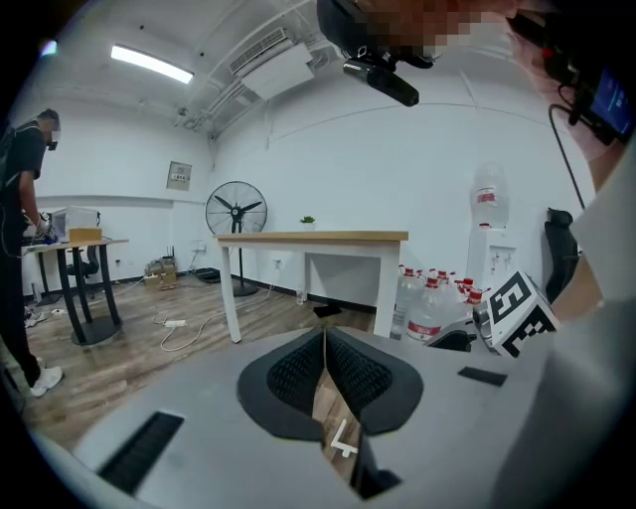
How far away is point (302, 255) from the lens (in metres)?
1.587

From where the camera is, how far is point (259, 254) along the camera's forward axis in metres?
1.993

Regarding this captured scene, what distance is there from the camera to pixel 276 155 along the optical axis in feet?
5.639

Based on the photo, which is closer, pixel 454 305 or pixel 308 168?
pixel 454 305

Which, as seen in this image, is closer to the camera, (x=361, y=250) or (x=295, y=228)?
(x=361, y=250)

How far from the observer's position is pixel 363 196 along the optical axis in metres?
1.317

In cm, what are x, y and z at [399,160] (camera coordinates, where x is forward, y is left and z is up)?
(113.1, -69.6, 84.0)

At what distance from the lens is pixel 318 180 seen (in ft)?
4.913

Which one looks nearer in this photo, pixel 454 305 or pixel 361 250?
pixel 361 250

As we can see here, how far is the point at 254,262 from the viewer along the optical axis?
6.751 feet

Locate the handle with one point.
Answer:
[342, 444]

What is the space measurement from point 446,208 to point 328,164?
1194mm

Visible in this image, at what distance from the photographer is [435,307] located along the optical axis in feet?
2.229

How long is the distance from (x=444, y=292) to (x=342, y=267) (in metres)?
0.925

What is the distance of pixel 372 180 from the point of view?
1.264 metres

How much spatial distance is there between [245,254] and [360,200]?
5.848 ft

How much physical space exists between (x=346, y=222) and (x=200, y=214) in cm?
293.8

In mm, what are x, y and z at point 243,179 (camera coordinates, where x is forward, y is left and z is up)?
(2029, 1213, 1155)
